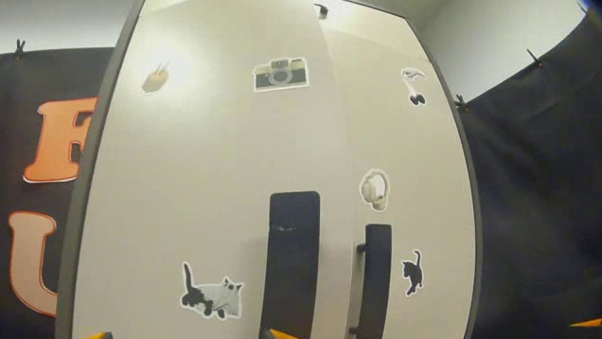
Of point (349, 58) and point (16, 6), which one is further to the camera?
point (16, 6)

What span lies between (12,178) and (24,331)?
598 millimetres

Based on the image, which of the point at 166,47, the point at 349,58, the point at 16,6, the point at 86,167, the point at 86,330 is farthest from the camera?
the point at 16,6

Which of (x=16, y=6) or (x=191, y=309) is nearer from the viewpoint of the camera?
(x=191, y=309)

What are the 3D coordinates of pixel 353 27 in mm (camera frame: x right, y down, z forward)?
(120, -286, 501)

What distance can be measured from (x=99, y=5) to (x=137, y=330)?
217.0 centimetres

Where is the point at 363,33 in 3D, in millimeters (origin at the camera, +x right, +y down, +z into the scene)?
(137, -274, 502)

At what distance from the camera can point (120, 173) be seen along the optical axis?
27.6cm

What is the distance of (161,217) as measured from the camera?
0.872 ft

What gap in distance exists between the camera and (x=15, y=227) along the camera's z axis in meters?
0.585

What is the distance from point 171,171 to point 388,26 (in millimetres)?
527

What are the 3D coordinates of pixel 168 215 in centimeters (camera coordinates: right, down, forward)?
(-12.6, 5.1, 26.7)

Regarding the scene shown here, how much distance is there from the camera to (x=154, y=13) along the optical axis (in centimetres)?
38.1

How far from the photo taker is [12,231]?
1.893 feet

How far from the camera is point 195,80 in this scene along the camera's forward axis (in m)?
0.323

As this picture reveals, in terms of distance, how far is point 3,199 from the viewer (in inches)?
23.04

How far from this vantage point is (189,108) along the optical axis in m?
0.309

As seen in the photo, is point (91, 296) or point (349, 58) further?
point (349, 58)

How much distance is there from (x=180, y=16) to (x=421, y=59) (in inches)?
16.96

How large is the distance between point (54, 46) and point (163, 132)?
1107mm

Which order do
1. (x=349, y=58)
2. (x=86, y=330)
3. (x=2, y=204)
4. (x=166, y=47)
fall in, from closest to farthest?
(x=86, y=330), (x=166, y=47), (x=349, y=58), (x=2, y=204)

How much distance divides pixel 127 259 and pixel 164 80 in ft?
0.793

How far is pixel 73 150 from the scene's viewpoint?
0.725 meters
